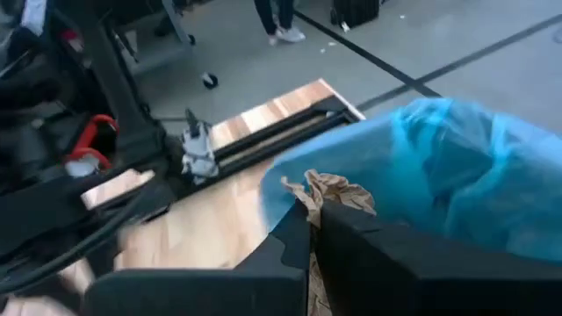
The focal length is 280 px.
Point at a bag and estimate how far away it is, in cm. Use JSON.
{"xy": [354, 12], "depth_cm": 260.1}
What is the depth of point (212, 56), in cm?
287.1
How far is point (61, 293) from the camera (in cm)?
21.8
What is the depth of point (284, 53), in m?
2.566
